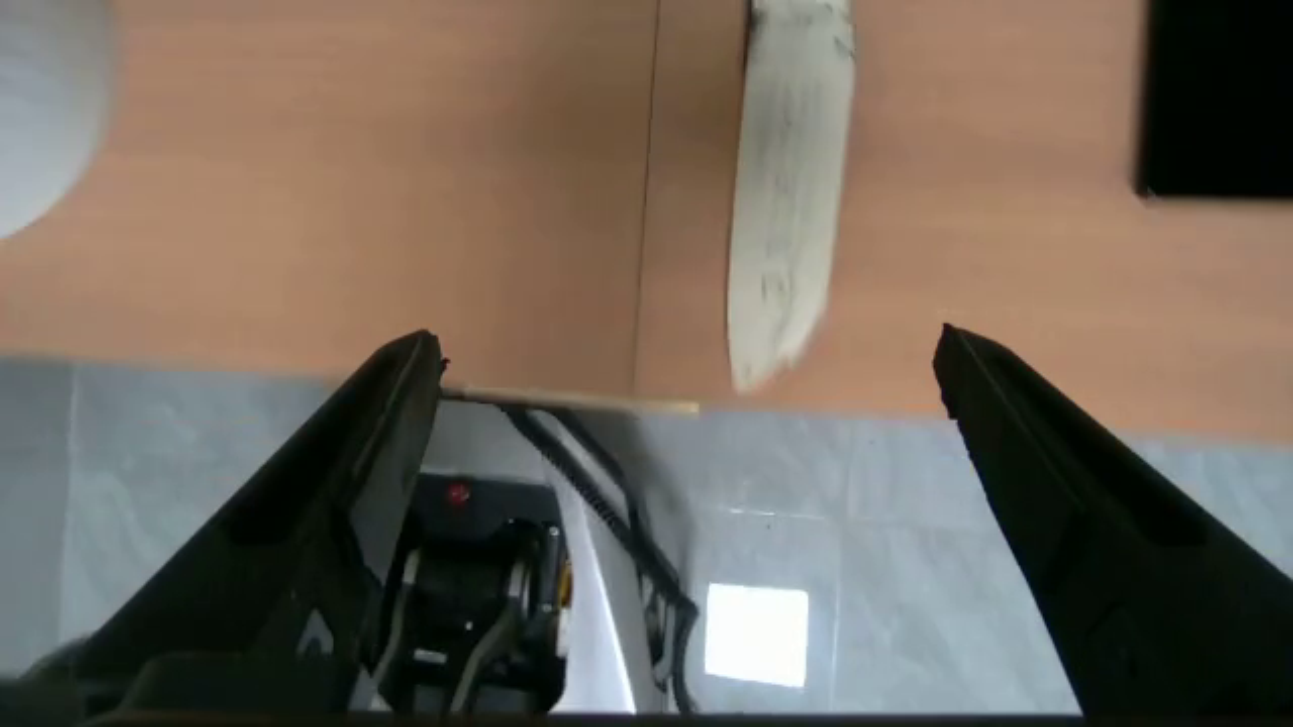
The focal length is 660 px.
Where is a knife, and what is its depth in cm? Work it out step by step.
Location: (786, 182)
Opposite edges: (735, 191), (838, 201)
Span in the image = √((838 − 735)² + (201 − 191)²) = 103 px
True span ≈ 3.9 cm
Distance from the camera = focal length × true span / span in the image = 660 × 3.9 / 103 = 25.0 cm
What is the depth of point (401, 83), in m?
0.29
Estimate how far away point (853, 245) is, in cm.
28.0
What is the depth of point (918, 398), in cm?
28.6
